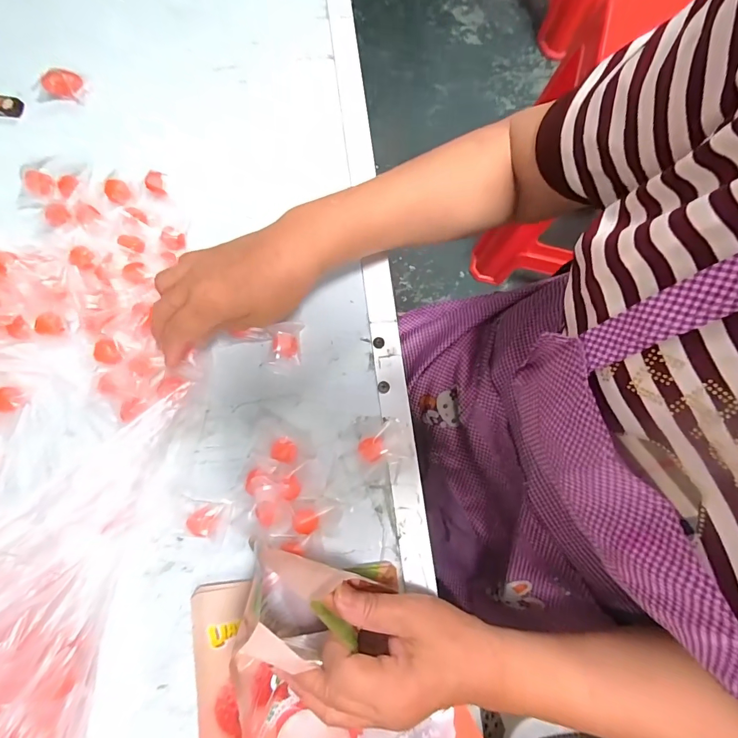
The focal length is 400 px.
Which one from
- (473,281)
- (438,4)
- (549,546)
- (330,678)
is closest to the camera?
(330,678)

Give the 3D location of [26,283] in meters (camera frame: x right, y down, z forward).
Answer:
(-0.279, -0.070, 0.322)

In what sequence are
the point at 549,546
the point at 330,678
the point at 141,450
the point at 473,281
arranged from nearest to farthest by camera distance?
the point at 330,678 → the point at 141,450 → the point at 549,546 → the point at 473,281

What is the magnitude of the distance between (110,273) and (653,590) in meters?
0.434

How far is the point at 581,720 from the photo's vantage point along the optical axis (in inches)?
10.11

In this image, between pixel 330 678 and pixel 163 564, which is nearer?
pixel 330 678

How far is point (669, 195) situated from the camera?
0.666 feet

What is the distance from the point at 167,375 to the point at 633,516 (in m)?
0.336

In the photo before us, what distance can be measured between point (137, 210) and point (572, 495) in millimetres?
412

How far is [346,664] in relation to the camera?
23.4cm

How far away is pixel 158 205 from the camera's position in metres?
0.361

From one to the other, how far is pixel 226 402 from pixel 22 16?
17.98 inches

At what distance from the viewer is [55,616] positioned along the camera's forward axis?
0.809ft

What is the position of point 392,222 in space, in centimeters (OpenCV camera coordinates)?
(1.8, -11.1, 30.1)

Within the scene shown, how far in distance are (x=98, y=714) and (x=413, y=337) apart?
1.316 ft

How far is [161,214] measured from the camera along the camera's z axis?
360mm

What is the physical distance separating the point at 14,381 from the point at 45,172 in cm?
19.4

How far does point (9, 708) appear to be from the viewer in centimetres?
23.7

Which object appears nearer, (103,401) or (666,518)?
(666,518)

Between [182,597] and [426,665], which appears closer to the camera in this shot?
[426,665]

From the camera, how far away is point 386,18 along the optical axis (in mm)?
1245

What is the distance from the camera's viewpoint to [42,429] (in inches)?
12.96

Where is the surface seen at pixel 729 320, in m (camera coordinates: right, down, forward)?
(0.161, -0.022, 0.176)
